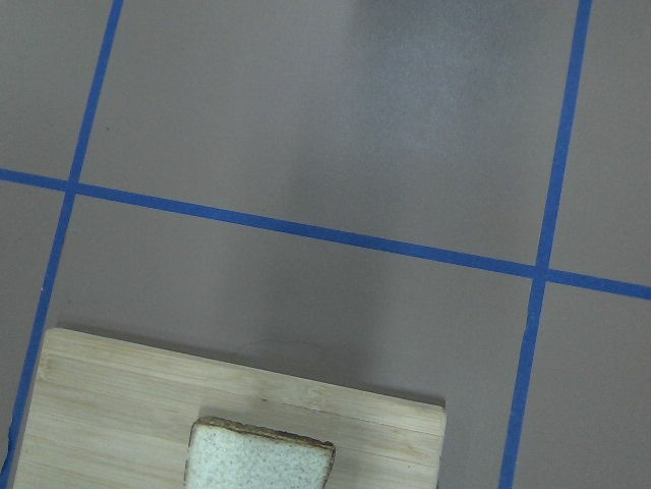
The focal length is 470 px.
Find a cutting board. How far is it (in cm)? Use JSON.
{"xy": [116, 406], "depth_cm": 37.7}
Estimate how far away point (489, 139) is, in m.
0.381
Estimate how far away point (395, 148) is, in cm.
38.9
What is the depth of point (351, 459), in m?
0.354
